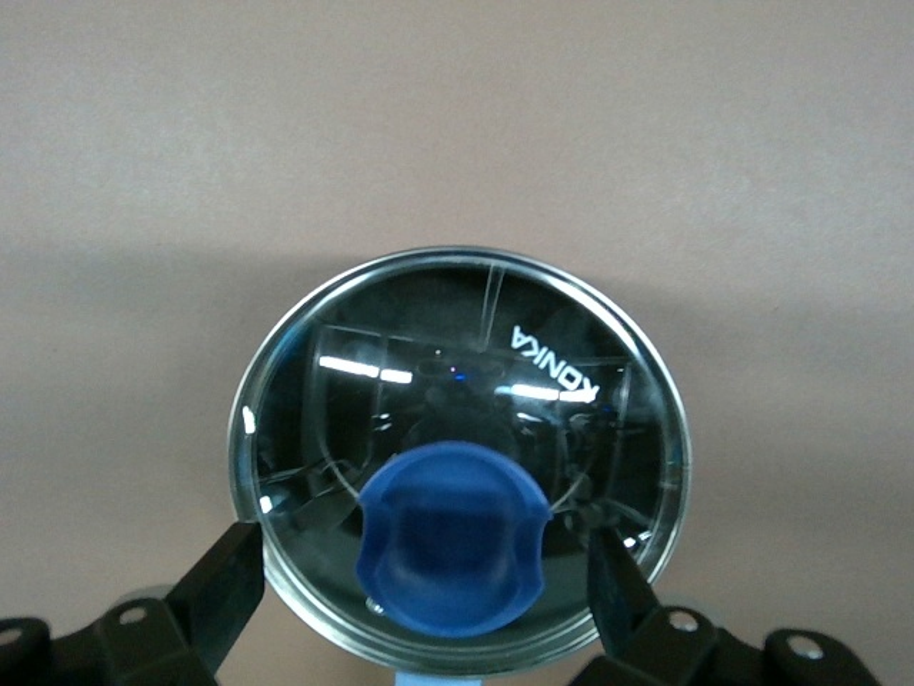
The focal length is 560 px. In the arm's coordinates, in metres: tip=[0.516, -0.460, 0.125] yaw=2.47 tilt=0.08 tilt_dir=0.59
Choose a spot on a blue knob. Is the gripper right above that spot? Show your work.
Blue knob: at (450, 552)
Where the gripper would land: (426, 558)
Offset right in the image: about 0.008 m
Offset up in the image: about 0.003 m
Image right, in the arm's axes = (cos(yaw), sin(yaw)) = (cos(2.47), sin(2.47)) = (-0.783, 0.622)
Image up, in the arm's axes = (-sin(yaw), cos(yaw)) = (-0.622, -0.783)
Move = offset right * image right + offset up * image up = 0.008 * (-0.783, 0.622) + 0.003 * (-0.622, -0.783) = (-0.008, 0.003) m
New position = tip + move = (0.516, -0.460) + (-0.008, 0.003) = (0.508, -0.457) m
Distance to move = sqrt((-0.008)^2 + 0.003^2) = 0.009 m
Lined up (within 0.02 m)? 0.009 < 0.02, so yes
